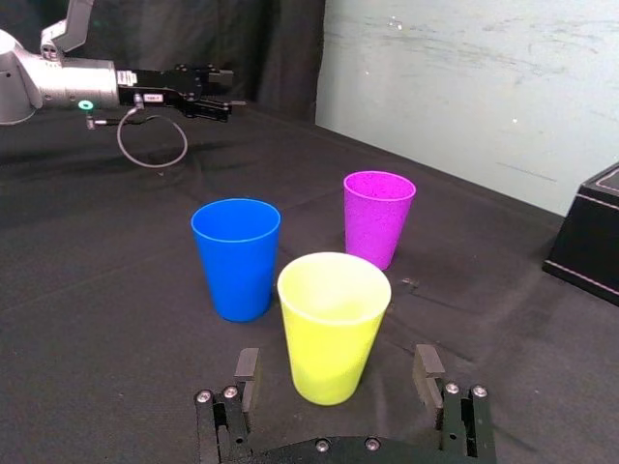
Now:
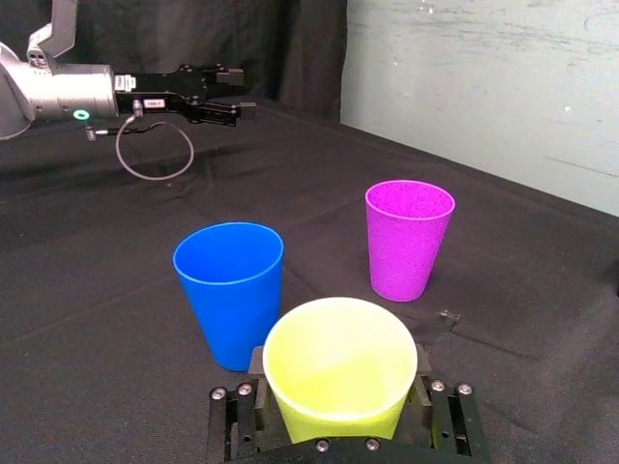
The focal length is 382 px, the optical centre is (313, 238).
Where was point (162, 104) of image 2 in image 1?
[160, 99]
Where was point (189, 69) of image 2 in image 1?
[183, 68]
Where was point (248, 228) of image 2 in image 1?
[249, 203]
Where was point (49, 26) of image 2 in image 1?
[62, 24]
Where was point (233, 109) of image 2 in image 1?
[225, 106]
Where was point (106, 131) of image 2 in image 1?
[105, 122]
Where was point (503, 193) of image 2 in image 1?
[458, 190]
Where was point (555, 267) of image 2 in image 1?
[496, 248]
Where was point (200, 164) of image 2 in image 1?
[189, 157]
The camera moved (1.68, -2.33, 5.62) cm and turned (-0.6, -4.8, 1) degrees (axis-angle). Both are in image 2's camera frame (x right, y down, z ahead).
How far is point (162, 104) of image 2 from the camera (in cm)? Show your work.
In image 1: (160, 99)
Lens distortion: small
Corrected for the turn = (160, 99) rotated by (0.6, 4.8, -1) degrees = (193, 101)
Disparity in x = 193 − 162 = 31 px
Pixels from centre = 193 − 313 = -120 px
Depth = (focal length × move right − pixels from centre × move ahead) ÷ disparity = (382 × 1.68 − (-120) × 5.62) ÷ 31 = (641.76 − (-674.4)) ÷ 31 = 1316.16 ÷ 31 = 42.5 cm
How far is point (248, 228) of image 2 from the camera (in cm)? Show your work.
In image 1: (249, 203)
Lens distortion: small
Corrected for the turn = (249, 203) rotated by (0.6, 4.8, -1) degrees = (281, 200)
Disparity in x = 281 − 248 = 33 px
Pixels from centre = 281 − 313 = -32 px
Depth = (focal length × move right − pixels from centre × move ahead) ÷ disparity = (382 × 1.68 − (-32) × 5.62) ÷ 33 = (641.76 − (-179.84)) ÷ 33 = 821.6 ÷ 33 = 24.9 cm
